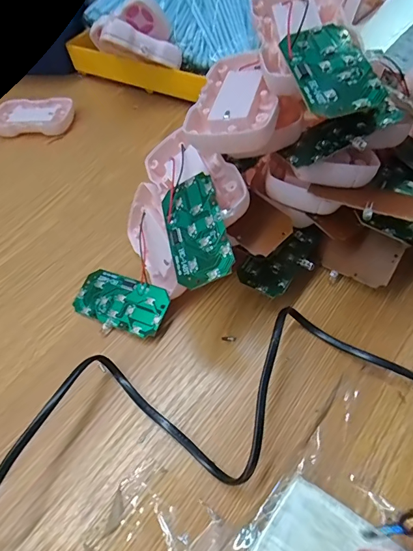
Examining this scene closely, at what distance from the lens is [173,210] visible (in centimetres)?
25.0

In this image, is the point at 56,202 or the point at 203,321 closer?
the point at 203,321

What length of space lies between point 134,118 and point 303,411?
358 mm

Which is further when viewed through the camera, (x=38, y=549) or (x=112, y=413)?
(x=112, y=413)

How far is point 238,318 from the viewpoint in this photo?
0.275 meters

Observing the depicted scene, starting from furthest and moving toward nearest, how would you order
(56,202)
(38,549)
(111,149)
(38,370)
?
(111,149), (56,202), (38,370), (38,549)

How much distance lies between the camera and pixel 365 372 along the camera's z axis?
24.5cm

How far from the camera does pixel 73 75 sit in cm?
51.0

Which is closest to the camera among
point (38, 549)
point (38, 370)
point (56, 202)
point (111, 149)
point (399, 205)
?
point (38, 549)

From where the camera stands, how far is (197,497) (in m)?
0.212

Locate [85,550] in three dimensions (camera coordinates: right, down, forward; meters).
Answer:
(-0.062, 0.141, 0.200)

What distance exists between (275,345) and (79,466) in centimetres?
13.4

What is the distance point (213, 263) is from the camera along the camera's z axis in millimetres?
225

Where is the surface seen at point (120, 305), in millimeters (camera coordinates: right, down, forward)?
(-63, 22, 283)

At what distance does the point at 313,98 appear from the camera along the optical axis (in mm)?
194

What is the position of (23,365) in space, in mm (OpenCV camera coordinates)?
(-126, 62, 268)

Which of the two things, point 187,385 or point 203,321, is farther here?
point 203,321

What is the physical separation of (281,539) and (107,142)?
15.03 inches

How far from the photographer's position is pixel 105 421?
24.0 centimetres

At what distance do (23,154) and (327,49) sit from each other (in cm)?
34.0

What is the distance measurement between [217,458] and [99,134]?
35.5 centimetres

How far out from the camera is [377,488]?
0.207 meters

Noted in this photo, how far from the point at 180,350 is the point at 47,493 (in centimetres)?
11.1
